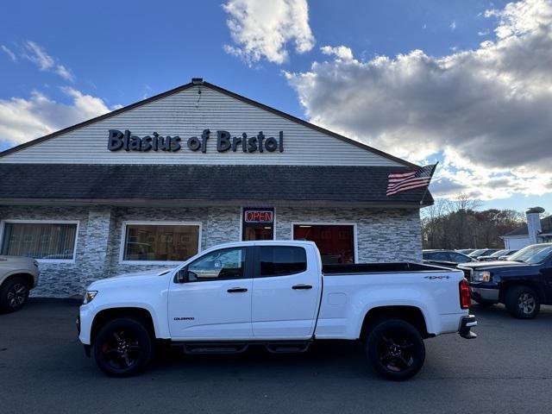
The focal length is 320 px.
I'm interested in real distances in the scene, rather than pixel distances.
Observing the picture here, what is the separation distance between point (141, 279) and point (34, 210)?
29.9 ft

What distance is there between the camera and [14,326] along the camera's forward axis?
23.2 ft

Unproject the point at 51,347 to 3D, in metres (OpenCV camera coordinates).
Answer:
(-4.11, 2.56, 5.78)

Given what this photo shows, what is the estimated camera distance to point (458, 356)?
17.2 ft

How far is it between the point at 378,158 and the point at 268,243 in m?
8.00

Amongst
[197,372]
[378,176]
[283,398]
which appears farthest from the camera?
[378,176]

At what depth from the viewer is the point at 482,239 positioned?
56.3 meters

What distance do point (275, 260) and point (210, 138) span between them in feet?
26.5

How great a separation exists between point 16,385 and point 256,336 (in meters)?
3.25

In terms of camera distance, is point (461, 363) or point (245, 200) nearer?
point (461, 363)

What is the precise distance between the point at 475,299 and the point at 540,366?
12.4 feet

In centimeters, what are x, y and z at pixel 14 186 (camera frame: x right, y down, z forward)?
(-864, -67, 1045)

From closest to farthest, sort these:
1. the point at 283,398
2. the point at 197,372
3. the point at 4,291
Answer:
the point at 283,398 < the point at 197,372 < the point at 4,291

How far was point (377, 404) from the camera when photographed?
12.1ft

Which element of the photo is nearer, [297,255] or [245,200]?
[297,255]

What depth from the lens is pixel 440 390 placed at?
4.04 m

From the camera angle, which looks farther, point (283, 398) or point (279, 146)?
point (279, 146)

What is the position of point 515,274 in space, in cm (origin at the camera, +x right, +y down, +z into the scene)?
(599, 169, 791)

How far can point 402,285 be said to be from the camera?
444cm

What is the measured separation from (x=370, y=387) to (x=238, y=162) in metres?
8.66

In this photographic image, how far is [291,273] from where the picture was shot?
458cm

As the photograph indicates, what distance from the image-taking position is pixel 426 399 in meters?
3.80

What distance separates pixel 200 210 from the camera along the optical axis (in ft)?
35.5
